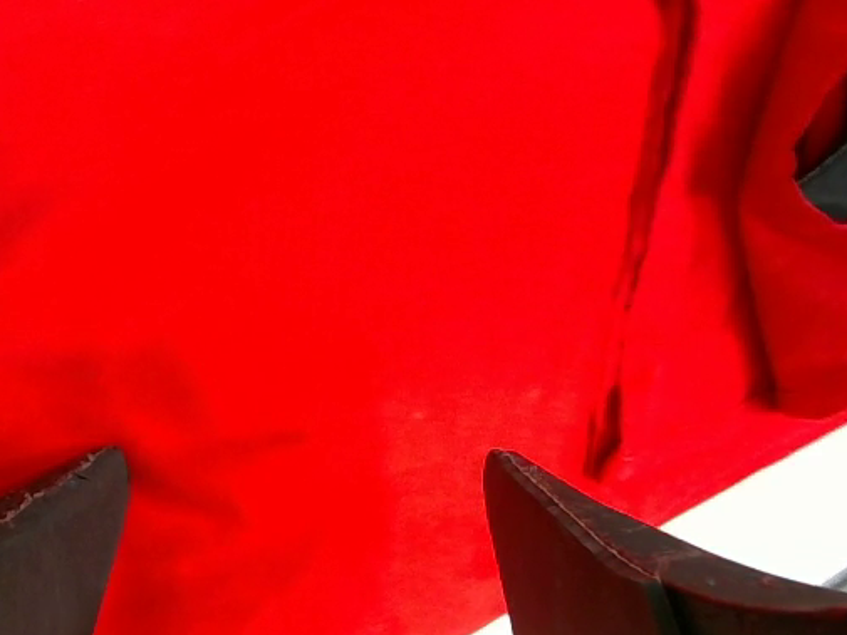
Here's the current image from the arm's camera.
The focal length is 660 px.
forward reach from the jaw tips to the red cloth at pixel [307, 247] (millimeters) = 40
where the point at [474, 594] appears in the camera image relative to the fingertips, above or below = below
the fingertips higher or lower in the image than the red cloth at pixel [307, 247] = lower
